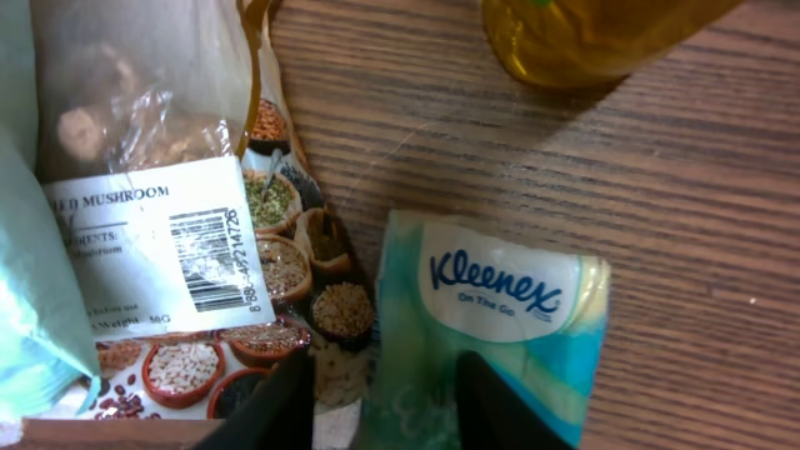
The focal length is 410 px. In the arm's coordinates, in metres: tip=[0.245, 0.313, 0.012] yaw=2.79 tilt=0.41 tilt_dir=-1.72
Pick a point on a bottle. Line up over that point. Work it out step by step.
Bottle: at (568, 43)
Spot straight below the gripper: (396, 366)
Gap right in the picture ≈ 0.036 m
Gap up in the picture ≈ 0.073 m
Picture right, in the arm's axes = (cos(yaw), sin(yaw)) = (cos(2.79), sin(2.79)) = (-0.939, 0.344)
Picture up, in the arm's axes = (-sin(yaw), cos(yaw)) = (-0.344, -0.939)
Move = gap right × picture right + gap up × picture up = 0.036 × (-0.939, 0.344) + 0.073 × (-0.344, -0.939) = (-0.059, -0.056) m
Target = tip + move = (0.245, 0.313) + (-0.059, -0.056) = (0.186, 0.257) m
Length of the move = √((-0.059)² + (-0.056)²) = 0.081 m
Lined up before the move (within 0.02 m)? 0.081 ≥ 0.02, so no
